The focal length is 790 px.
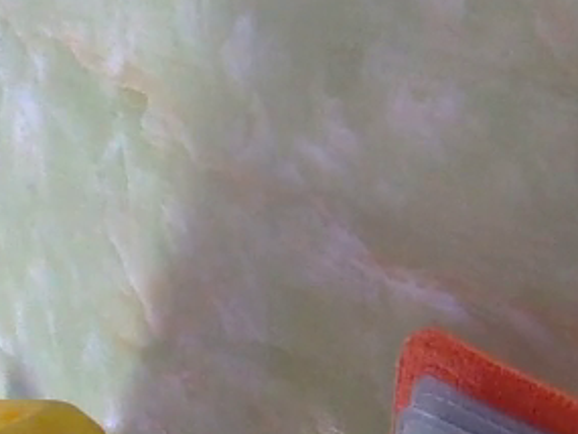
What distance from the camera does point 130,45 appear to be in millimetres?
196

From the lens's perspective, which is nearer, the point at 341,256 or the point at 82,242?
the point at 341,256

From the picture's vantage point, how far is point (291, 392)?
170 millimetres

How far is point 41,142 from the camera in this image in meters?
0.254

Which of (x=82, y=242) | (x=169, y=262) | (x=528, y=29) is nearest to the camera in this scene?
(x=528, y=29)

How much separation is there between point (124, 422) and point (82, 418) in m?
0.069

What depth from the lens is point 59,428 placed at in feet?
0.592

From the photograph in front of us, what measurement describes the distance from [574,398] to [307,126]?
6.9 cm

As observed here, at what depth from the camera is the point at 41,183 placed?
26.2cm

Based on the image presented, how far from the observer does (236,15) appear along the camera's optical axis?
0.159m

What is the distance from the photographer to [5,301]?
0.316 meters

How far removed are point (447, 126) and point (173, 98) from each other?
0.083 meters

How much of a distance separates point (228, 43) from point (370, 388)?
0.074 m

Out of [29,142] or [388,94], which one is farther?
[29,142]

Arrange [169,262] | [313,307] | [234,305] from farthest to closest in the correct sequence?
[169,262]
[234,305]
[313,307]

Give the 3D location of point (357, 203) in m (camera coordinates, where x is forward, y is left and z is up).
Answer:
(0.141, -0.012, 0.002)

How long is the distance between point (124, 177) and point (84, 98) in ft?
0.085

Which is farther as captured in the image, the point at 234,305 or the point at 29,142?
the point at 29,142

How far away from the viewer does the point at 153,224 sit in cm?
20.6

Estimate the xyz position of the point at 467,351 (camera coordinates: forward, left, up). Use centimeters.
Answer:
(12.3, -2.9, -2.2)

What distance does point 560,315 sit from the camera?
0.109 metres

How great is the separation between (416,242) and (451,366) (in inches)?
0.84

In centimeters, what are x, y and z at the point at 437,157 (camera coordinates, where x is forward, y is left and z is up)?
(12.3, -2.3, 0.9)
